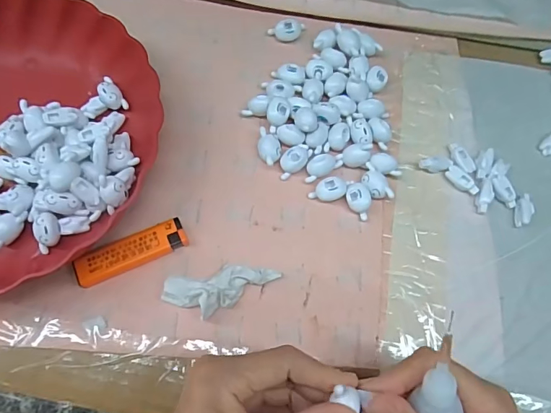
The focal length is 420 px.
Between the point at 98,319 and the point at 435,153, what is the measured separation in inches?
11.68

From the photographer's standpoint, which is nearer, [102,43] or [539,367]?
[539,367]

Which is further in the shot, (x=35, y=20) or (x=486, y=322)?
(x=35, y=20)

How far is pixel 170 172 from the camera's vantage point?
339mm

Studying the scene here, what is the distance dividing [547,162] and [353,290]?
20.8 centimetres

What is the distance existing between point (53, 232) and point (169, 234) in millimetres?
82

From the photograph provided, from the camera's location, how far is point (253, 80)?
378 millimetres

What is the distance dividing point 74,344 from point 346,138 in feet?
0.84

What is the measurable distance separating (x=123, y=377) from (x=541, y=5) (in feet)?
1.60

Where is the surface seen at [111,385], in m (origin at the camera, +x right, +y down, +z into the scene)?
(-0.111, 0.120, 0.281)

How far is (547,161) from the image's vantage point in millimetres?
358

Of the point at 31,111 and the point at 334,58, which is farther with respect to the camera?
the point at 334,58

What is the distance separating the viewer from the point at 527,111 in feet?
1.23

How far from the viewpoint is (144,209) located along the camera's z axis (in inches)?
12.71

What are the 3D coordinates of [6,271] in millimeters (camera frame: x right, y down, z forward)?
(-191, 46, 296)

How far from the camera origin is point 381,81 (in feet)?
1.21

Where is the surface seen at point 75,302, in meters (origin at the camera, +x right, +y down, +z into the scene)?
(-0.142, 0.068, 0.296)

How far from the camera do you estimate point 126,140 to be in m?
0.34

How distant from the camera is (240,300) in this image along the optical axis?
0.30 m

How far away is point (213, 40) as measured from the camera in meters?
0.40

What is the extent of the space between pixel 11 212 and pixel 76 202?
0.05m
